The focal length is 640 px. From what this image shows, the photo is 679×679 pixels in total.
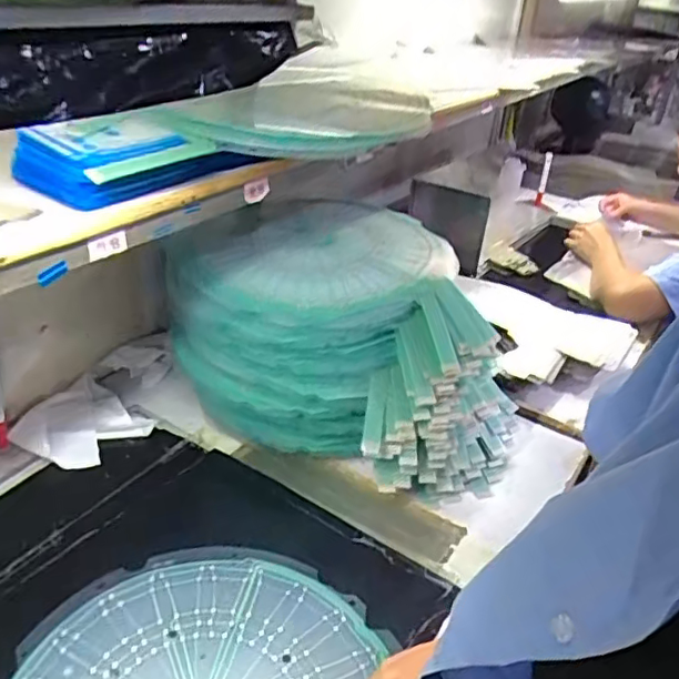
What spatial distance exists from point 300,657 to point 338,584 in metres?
0.092

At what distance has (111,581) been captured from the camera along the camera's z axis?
64.9 cm

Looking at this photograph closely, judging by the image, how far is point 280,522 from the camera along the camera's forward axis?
735 millimetres

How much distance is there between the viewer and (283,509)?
0.754m

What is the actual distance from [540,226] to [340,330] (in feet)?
3.170

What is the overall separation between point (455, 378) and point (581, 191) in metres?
1.119

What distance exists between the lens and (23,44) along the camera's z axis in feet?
0.995

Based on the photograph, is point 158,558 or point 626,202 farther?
point 626,202

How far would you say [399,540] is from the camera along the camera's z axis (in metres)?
0.720

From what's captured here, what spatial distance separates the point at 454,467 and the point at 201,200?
44.0cm

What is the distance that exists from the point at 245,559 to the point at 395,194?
971mm

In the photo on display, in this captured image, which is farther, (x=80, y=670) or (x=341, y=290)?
(x=341, y=290)

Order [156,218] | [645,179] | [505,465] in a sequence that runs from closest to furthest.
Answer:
[156,218] → [505,465] → [645,179]

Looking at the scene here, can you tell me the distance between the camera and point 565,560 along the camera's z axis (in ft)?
0.956

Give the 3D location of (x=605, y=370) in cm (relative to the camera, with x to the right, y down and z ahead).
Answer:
(40.1, 4.6, 96.5)

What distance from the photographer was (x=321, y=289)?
77.3cm

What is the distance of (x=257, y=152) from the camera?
57.1 cm

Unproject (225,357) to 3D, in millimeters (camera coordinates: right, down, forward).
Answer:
(-140, 22, 785)

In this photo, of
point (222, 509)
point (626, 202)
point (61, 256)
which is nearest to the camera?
point (61, 256)

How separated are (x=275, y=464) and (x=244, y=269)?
0.831 feet

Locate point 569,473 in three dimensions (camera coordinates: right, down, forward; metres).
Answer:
(0.300, 0.174, 0.833)

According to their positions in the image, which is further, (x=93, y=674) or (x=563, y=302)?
(x=563, y=302)

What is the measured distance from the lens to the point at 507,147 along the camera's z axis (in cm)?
171.2
